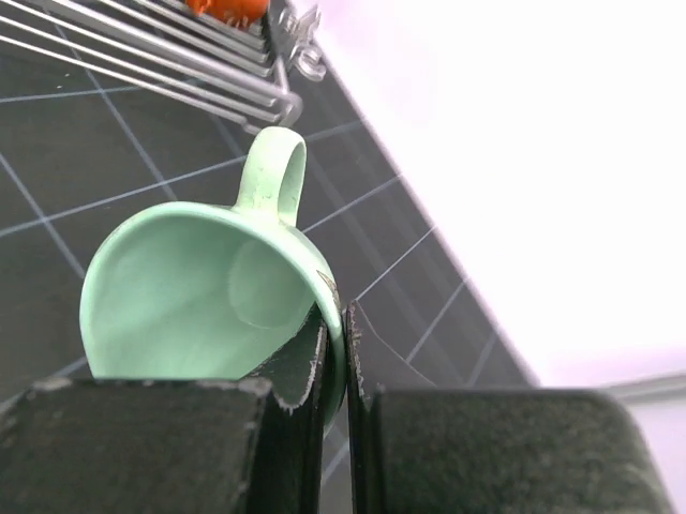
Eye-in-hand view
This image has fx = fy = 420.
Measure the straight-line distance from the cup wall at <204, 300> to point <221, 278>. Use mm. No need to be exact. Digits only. 11
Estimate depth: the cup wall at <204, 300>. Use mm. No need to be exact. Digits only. 170
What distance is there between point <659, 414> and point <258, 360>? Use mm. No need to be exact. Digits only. 693
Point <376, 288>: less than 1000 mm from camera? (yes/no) yes
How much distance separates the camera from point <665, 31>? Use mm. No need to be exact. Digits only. 492
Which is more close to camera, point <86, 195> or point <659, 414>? point <86, 195>
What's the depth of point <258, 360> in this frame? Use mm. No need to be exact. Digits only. 177
